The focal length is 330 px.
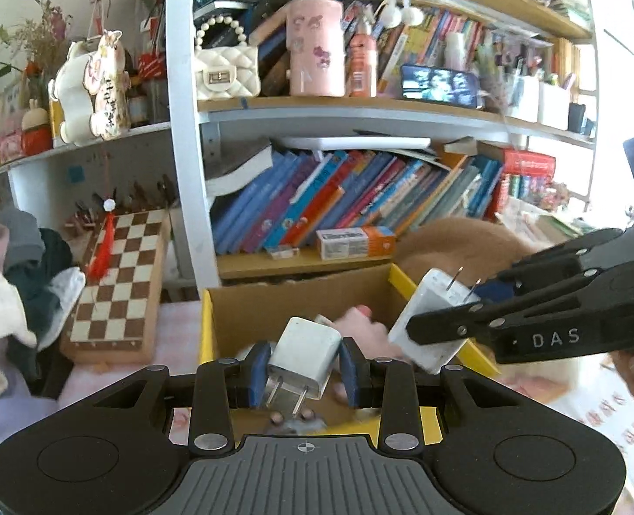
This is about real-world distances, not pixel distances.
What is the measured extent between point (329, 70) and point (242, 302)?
35.4 centimetres

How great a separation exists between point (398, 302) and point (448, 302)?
0.235 metres

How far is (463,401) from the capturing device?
0.071m

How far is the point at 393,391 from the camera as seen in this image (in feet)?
0.268

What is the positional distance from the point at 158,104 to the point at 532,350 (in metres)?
0.627

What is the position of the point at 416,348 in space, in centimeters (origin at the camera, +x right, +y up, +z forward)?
(5.5, -4.9, 16.9)

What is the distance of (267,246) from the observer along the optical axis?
622mm

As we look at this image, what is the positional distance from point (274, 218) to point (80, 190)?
554 millimetres

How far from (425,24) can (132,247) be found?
675 mm

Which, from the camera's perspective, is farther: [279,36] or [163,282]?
[163,282]

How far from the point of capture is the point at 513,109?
505 millimetres

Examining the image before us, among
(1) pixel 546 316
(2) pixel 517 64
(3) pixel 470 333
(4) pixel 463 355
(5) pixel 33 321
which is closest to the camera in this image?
(1) pixel 546 316

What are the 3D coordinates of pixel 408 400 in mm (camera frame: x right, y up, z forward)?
(24, -37, 76)

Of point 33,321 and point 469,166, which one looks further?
point 469,166

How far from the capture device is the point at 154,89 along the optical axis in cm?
48.8

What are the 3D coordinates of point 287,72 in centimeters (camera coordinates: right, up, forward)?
(-4.4, 29.3, 45.5)

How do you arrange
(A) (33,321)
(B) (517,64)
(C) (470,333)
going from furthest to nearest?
(B) (517,64), (A) (33,321), (C) (470,333)

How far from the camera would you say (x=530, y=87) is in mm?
486

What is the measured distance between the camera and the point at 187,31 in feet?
1.191

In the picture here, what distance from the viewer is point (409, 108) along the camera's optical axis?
0.509 metres

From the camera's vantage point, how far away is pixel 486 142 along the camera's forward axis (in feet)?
2.412

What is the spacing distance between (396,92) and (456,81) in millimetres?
121

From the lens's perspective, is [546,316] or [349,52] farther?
[349,52]
